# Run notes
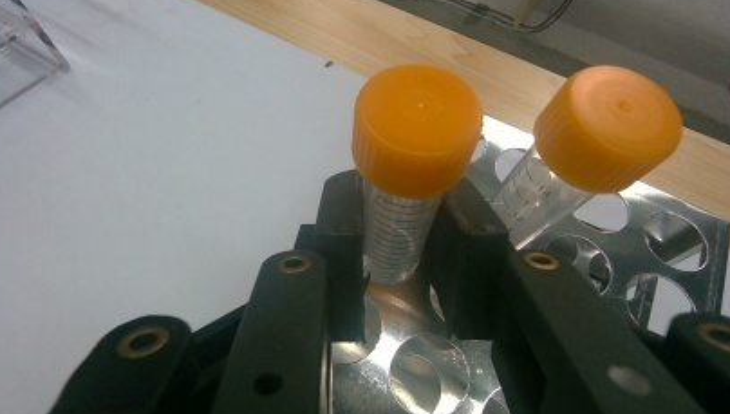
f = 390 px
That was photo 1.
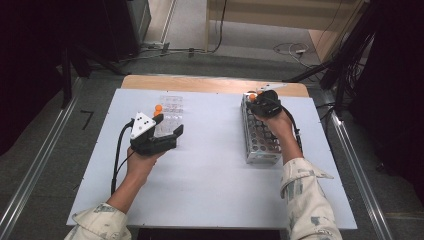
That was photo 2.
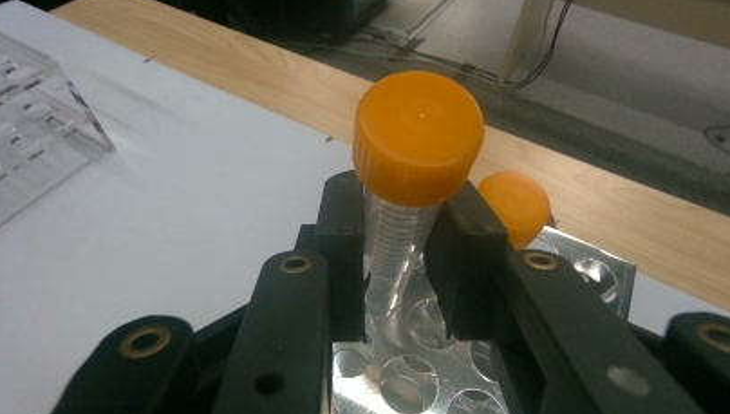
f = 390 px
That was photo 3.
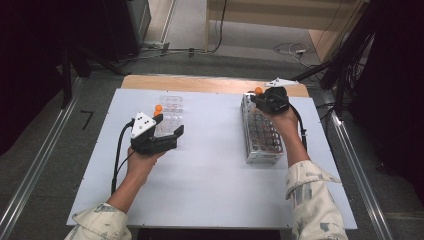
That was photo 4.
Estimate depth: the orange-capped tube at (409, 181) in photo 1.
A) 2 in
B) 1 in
A) 2 in
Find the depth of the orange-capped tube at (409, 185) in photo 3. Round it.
2 in
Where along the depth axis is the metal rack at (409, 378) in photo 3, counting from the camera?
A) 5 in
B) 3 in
A) 5 in
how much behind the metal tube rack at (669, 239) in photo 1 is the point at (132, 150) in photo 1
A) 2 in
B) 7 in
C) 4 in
C) 4 in
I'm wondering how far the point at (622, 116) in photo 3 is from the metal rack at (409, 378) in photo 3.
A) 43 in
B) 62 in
B) 62 in
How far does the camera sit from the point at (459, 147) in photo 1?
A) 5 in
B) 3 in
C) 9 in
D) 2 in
D) 2 in
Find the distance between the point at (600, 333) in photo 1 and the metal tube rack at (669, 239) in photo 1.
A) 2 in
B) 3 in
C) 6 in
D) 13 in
B) 3 in
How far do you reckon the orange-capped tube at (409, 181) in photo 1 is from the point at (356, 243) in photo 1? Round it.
1 in
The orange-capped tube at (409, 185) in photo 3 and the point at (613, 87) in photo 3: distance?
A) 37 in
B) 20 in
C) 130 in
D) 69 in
D) 69 in
